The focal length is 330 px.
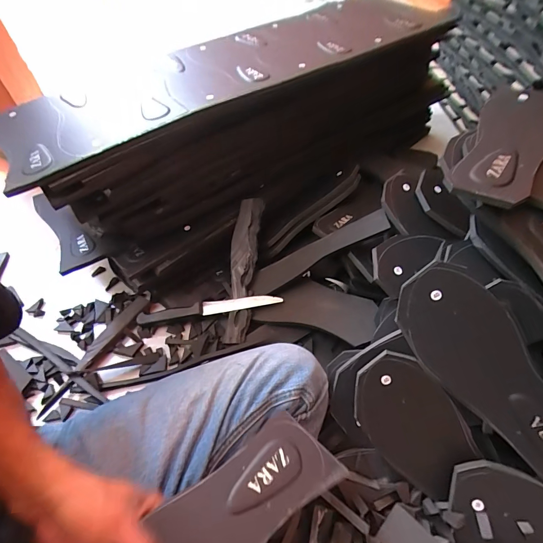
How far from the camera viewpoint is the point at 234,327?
0.53m

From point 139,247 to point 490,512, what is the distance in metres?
0.58

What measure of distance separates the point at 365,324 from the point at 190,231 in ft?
1.12

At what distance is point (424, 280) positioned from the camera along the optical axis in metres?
0.36

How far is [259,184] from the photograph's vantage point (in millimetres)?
623

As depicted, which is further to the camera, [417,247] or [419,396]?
[417,247]

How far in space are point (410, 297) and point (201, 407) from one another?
0.871 feet

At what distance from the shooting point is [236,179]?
587 mm

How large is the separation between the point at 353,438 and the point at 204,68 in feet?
1.94

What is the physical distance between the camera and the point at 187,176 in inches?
20.72

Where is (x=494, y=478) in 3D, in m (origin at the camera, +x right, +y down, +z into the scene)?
(0.237, 0.220, 0.346)

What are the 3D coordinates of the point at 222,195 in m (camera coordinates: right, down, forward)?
(-0.089, -0.138, 0.593)

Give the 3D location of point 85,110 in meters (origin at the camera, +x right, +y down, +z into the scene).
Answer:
(-0.477, -0.411, 0.832)

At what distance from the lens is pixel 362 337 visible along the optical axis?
461mm

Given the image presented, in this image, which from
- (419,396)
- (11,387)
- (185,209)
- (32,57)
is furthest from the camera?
(32,57)

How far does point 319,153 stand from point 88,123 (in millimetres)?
628

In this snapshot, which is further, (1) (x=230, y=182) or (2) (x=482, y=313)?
(1) (x=230, y=182)

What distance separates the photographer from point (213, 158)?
1.735 feet

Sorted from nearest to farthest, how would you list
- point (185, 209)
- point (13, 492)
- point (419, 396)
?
point (13, 492), point (419, 396), point (185, 209)

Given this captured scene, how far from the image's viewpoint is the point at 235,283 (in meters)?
0.57

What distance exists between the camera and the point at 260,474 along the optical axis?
0.31 meters

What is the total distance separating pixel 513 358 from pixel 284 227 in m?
0.40

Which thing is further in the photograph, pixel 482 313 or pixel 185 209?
pixel 185 209
